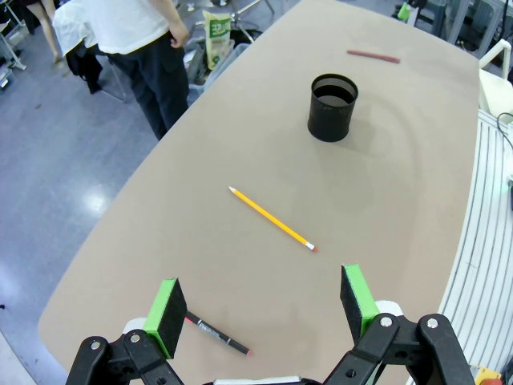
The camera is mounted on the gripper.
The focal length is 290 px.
Would you say the holder is wider than 20 cm? Return a boolean.
=> false
Which of these two is further from the camera: the black pen, the pencil?
=> pencil
